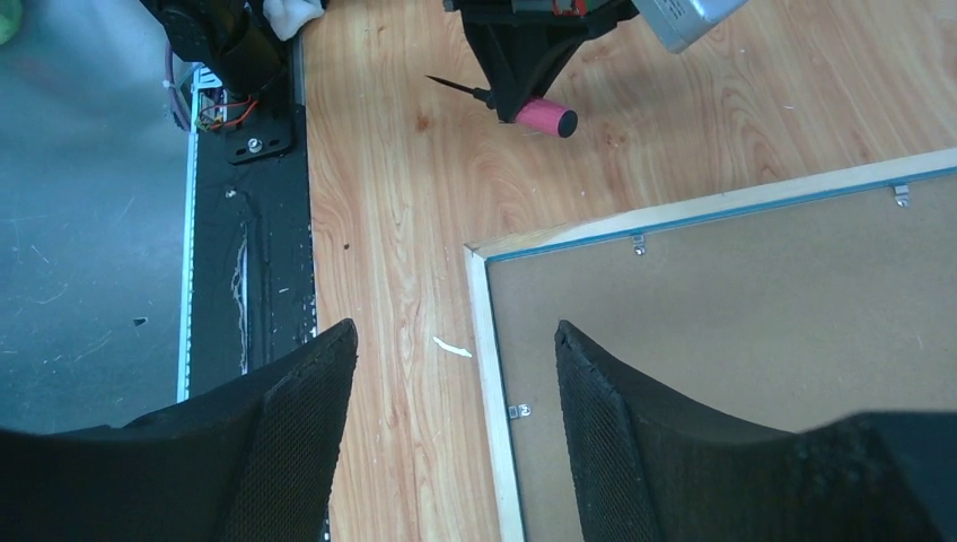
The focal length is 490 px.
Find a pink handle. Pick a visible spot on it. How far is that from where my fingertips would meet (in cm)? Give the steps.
Where the fingertips would meet: at (454, 332), depth ~ 14.9 cm
Pink handle: at (546, 115), depth ~ 32.5 cm
Forward = object depth - fingertip depth = 32.5 - 14.9 = 17.6 cm
Right of the fingertips ~ 5.5 cm
Down from the fingertips ~ -12.2 cm
Distance = sqrt(forward**2 + right**2 + down**2) = sqrt(17.6**2 + 5.5**2 + (-12.2)**2) = 22.1 cm
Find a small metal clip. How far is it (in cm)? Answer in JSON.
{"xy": [519, 411], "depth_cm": 33.7}
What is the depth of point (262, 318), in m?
0.41
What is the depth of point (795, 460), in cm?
4.1
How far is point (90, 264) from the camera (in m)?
0.47
